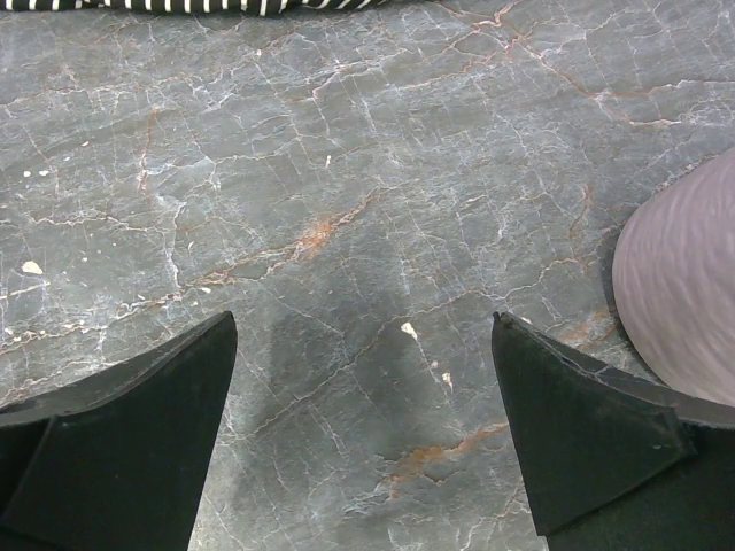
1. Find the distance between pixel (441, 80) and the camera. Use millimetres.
around 221 mm
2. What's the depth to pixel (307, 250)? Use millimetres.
around 192 mm
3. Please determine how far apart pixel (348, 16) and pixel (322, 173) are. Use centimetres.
around 9.4 cm
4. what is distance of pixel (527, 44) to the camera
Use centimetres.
around 22.9 cm
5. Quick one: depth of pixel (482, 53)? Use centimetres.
around 22.7 cm
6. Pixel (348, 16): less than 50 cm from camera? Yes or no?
yes
